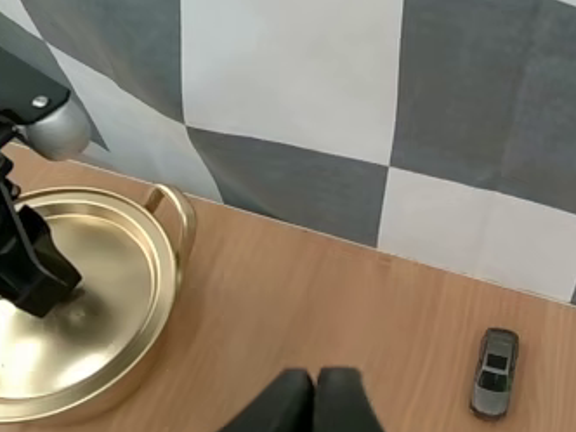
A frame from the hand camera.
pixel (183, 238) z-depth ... 46.9 centimetres
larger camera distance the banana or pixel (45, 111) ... banana not visible
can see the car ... yes
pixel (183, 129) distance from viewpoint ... 53.6 centimetres
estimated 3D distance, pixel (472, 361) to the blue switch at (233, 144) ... not visible
